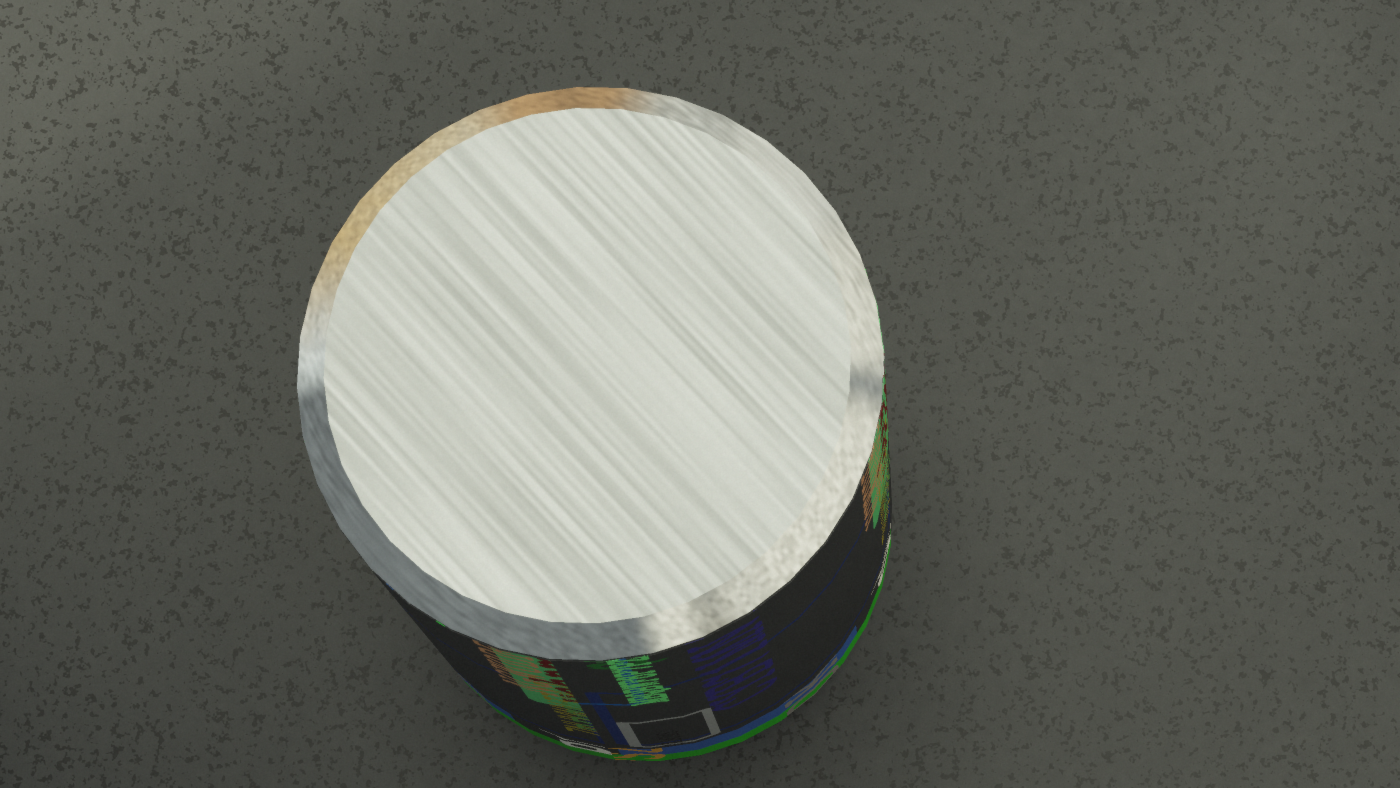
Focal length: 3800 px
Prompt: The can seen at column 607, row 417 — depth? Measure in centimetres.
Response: 47.1 cm

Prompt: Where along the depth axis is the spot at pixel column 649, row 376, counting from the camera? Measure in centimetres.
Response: 47.2 cm

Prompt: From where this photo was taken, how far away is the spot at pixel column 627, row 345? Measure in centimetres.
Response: 47.3 cm

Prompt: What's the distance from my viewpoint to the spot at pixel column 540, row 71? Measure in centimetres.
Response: 59.7 cm

